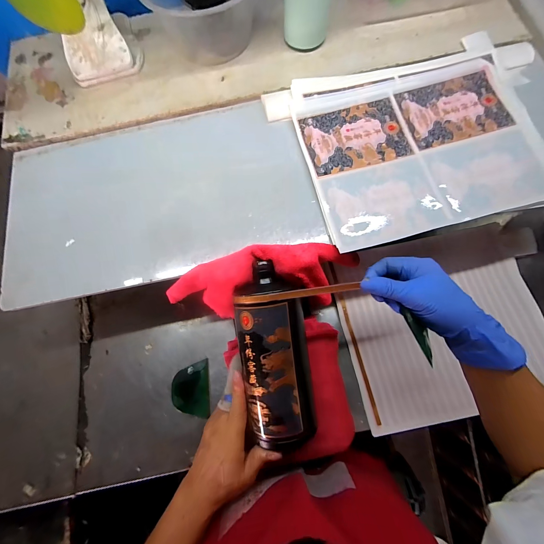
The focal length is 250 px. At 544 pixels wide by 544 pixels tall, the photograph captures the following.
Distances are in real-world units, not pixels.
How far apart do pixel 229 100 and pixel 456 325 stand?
1.347ft

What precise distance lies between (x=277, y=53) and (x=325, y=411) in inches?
20.66

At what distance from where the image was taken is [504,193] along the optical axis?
1.039ft

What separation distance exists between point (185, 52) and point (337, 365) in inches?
20.63

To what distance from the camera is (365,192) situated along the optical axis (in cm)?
32.2

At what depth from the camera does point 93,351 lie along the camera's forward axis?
0.41m

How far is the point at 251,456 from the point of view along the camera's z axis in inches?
10.84

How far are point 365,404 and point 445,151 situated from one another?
369mm

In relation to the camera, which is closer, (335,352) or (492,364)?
(492,364)

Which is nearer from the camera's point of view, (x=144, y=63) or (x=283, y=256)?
(x=283, y=256)

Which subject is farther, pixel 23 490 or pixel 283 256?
pixel 23 490

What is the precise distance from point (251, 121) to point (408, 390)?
1.515ft

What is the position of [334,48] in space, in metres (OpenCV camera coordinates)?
(0.095, -0.340, 0.379)

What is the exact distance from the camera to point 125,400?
1.269 feet

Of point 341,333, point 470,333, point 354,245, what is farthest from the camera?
point 341,333

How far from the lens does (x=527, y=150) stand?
328 mm

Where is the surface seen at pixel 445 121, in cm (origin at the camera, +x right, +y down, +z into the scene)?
(24.1, -21.0, 34.5)

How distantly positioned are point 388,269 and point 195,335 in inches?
11.92

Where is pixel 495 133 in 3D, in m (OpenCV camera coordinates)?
(0.300, -0.185, 0.334)

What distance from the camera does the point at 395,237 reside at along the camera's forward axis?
1.007 ft

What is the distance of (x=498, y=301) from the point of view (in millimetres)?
397

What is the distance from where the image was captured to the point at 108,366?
0.40m

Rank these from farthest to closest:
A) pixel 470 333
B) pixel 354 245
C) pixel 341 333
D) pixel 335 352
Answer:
pixel 341 333
pixel 335 352
pixel 354 245
pixel 470 333
